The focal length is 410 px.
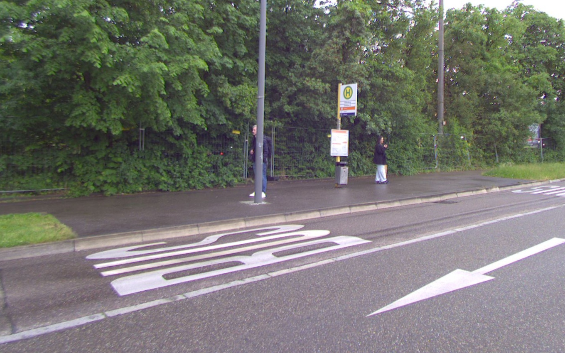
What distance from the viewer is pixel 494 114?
25.0m

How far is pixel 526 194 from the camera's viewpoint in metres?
13.0

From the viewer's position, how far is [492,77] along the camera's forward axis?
25.6 meters

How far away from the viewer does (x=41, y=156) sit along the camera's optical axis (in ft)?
36.5

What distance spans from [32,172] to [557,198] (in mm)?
15055

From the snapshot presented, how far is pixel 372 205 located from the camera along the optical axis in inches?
417

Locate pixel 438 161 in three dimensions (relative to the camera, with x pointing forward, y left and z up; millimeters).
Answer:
(21283, -8242, 730)

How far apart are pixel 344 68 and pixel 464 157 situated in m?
11.4

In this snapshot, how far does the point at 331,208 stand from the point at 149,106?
197 inches

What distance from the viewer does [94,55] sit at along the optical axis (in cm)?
900

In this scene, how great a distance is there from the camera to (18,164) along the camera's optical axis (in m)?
10.8

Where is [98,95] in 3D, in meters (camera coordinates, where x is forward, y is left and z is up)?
(10.28, 4.43, 1.90)

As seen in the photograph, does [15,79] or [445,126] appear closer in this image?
[15,79]

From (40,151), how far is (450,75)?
22.5 metres

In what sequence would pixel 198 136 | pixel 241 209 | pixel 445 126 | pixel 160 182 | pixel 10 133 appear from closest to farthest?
pixel 241 209, pixel 10 133, pixel 160 182, pixel 198 136, pixel 445 126

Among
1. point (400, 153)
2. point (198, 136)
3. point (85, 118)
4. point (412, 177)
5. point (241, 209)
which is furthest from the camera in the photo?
point (400, 153)

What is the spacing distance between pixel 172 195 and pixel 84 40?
4.60m

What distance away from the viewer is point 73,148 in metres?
11.4

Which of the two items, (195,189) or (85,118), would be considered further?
(195,189)

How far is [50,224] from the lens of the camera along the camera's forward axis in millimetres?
7473

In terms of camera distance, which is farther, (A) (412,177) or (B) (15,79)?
(A) (412,177)

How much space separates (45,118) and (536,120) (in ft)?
89.6

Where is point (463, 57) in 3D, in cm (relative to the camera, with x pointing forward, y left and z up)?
(2701, -1245, 782)
